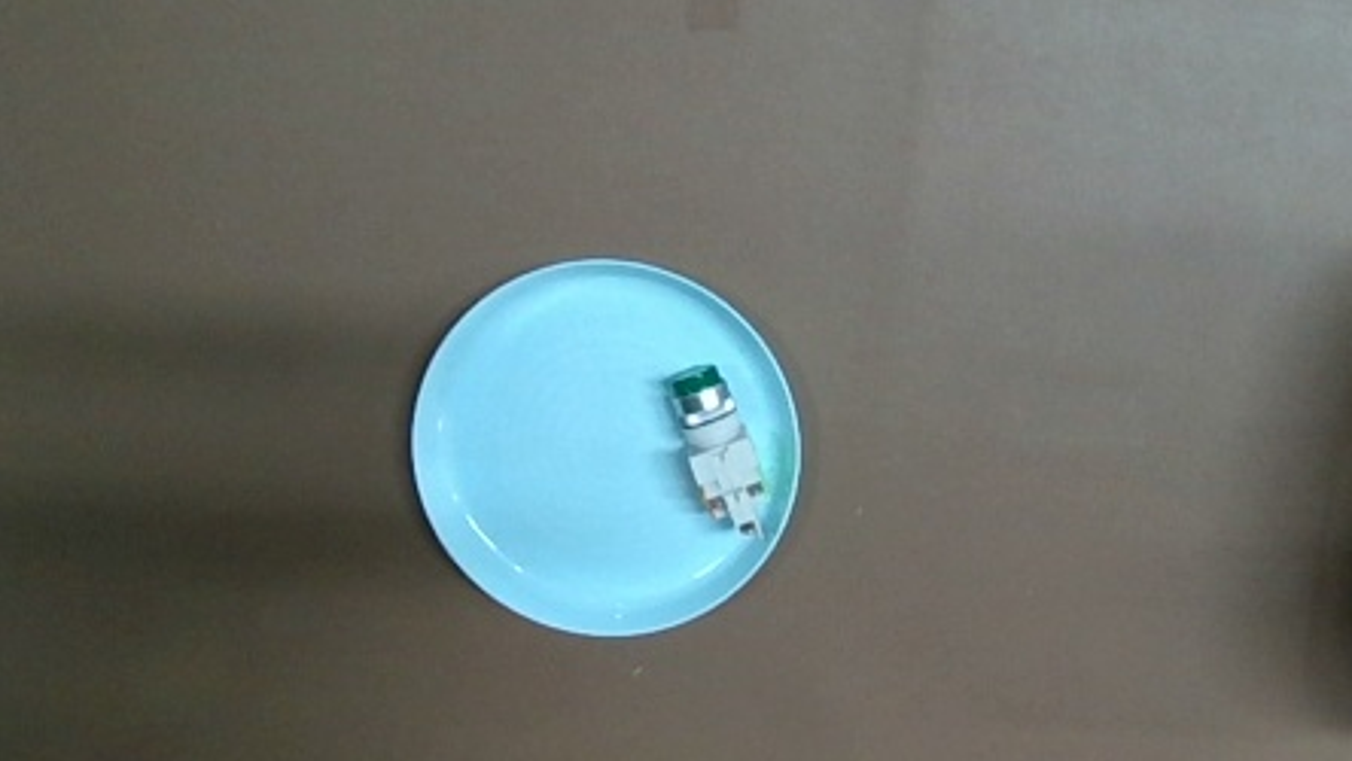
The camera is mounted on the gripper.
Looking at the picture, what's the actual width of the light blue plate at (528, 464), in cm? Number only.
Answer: 18.6
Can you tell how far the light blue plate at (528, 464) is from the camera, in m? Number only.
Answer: 0.576
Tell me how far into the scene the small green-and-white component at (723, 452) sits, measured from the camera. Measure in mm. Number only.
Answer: 545
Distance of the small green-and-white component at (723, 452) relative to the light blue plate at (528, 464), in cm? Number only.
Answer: 10.1
